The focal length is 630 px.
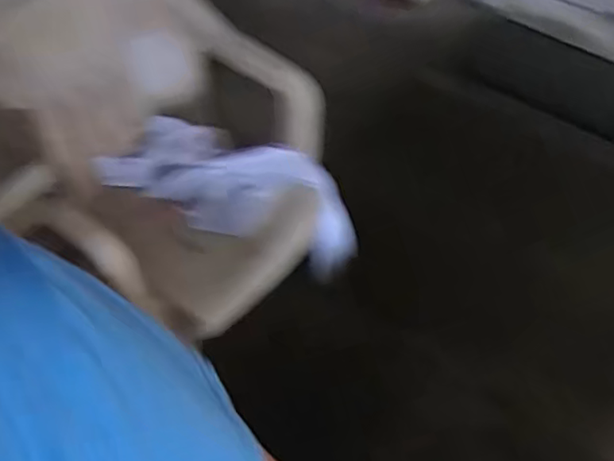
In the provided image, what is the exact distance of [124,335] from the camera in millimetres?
235

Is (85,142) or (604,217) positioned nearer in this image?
(85,142)

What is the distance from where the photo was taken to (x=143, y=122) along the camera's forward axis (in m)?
1.33

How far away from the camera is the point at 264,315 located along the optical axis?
219.3cm

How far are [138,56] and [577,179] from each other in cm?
167.3

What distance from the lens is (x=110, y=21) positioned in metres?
1.21

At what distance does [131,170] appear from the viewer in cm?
128.1

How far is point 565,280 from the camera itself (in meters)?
2.34

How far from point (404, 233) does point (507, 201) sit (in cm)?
40.6

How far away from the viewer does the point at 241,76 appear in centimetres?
122.0

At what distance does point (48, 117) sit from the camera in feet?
3.57

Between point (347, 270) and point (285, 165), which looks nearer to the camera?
point (285, 165)

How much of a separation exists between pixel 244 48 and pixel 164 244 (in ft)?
1.35

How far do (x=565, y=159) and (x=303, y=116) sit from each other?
1334mm

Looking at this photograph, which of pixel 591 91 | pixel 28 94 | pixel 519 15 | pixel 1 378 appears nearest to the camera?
pixel 1 378

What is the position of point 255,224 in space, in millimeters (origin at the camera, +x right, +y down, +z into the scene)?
(-102, -12, 1237)

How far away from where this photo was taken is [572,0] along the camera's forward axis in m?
2.31

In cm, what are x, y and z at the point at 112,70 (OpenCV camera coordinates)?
(-37.4, -30.7, 120.0)

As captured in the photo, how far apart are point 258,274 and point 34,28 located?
2.033 feet

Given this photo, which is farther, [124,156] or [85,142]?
[124,156]

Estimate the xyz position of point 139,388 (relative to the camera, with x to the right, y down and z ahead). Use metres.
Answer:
(-0.066, 0.062, 0.247)

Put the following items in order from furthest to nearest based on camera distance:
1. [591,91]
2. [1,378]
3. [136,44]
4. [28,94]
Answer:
[591,91]
[136,44]
[28,94]
[1,378]

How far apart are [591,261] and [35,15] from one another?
6.516 feet
